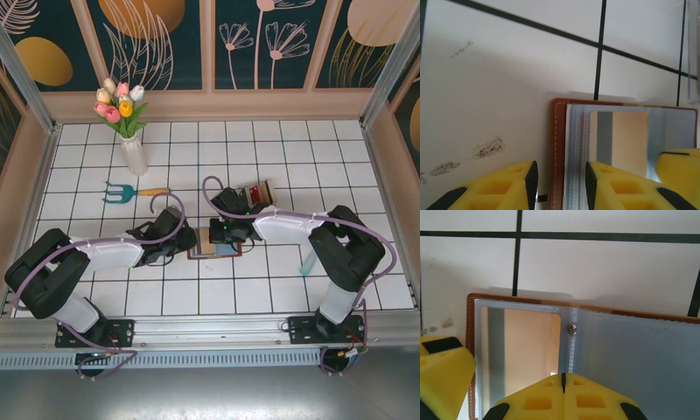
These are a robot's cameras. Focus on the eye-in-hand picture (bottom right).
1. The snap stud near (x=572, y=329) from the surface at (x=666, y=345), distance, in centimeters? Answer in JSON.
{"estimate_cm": 4.8}
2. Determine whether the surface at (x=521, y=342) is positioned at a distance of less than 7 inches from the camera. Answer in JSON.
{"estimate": true}
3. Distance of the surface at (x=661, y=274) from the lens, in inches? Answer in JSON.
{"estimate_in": 3.4}
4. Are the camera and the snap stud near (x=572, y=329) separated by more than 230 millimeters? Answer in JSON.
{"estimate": false}
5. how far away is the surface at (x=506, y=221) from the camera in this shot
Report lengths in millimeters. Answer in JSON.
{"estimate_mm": 114}
